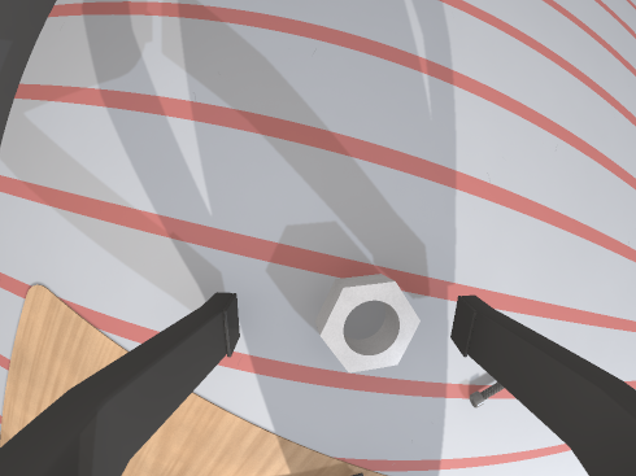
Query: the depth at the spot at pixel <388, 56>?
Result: Looks like 15.0cm.
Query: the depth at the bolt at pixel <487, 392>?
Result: Looks like 16.1cm.
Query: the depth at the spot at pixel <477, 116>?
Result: Looks like 15.7cm.
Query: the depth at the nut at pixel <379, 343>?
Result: Looks like 14.5cm.
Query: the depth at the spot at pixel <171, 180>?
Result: Looks like 14.2cm.
